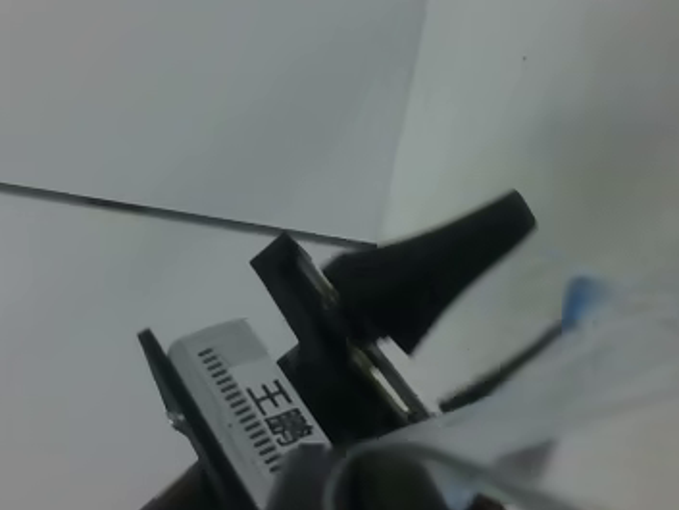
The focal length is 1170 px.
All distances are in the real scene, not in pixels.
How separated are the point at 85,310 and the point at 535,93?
370 mm

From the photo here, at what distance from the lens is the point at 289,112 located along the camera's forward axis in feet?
2.94

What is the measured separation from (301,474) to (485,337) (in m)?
0.69

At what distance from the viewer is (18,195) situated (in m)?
0.83

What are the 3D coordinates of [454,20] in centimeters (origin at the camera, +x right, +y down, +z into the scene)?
(8.7, -17.6, 87.7)

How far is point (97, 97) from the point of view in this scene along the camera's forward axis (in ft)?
2.71

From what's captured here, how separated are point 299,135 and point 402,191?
0.10 m

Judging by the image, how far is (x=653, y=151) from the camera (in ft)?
2.11

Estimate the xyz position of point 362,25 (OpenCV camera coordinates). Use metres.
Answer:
(0.018, -0.177, 0.900)

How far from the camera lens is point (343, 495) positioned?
104mm

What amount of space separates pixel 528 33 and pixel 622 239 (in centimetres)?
18.4

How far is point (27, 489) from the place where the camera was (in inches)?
35.59

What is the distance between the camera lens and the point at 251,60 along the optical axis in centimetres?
86.8

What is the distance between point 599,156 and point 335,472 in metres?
0.60

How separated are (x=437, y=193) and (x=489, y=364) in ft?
0.51

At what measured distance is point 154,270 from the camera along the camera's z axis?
2.929 feet

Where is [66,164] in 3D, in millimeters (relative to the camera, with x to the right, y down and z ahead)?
(-195, -65, 833)

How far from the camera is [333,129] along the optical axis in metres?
0.92
